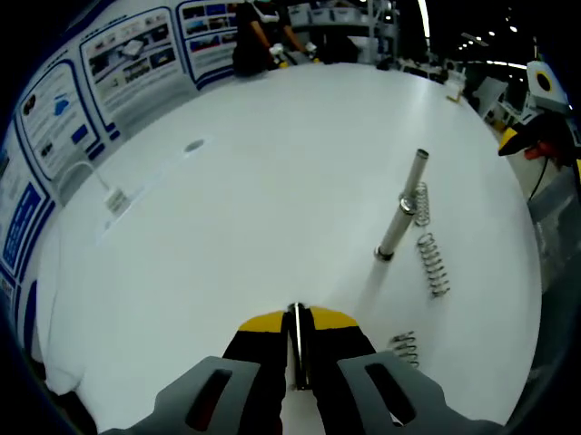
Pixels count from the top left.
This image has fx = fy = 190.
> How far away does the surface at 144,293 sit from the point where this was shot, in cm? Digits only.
13.4
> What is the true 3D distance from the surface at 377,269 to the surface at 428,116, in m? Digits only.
0.426
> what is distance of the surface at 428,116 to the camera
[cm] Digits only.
32.1
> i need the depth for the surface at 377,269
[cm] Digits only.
13.2
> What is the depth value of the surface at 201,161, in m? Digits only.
0.257
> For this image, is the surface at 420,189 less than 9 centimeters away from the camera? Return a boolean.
False
